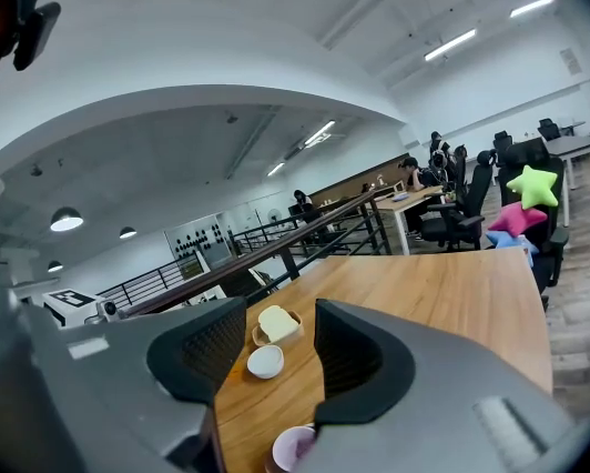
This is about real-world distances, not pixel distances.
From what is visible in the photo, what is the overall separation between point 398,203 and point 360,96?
1.79 meters

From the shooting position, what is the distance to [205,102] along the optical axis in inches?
36.56

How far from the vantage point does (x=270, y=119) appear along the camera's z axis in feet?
11.01

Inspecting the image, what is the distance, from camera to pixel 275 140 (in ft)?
15.41

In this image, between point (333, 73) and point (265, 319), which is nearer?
point (265, 319)

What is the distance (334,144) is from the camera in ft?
17.59

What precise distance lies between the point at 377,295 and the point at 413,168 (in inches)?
88.58

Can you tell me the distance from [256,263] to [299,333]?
0.53 m

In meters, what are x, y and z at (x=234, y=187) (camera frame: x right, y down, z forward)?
(-2.231, -1.819, 5.763)

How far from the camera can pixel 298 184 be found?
6.20m

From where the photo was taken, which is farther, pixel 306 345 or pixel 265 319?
pixel 265 319

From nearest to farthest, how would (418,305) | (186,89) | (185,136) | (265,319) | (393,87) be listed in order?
(418,305) → (265,319) → (186,89) → (185,136) → (393,87)

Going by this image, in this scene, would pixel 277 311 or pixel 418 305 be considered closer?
pixel 418 305

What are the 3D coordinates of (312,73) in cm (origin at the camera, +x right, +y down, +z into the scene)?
(24.3, -185.0, 142.2)

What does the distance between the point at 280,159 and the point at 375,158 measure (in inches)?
130.20

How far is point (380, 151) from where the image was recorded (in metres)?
4.58

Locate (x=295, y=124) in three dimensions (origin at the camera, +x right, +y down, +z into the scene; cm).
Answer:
(6.5, -315.6, 416.2)

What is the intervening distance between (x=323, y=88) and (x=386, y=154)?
13.174 feet

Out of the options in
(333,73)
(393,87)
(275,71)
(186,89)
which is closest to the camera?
(186,89)

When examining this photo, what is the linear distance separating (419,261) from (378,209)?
1500 millimetres

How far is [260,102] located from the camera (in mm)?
1202

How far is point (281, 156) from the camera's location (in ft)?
19.04

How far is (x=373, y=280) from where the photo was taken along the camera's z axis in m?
0.67
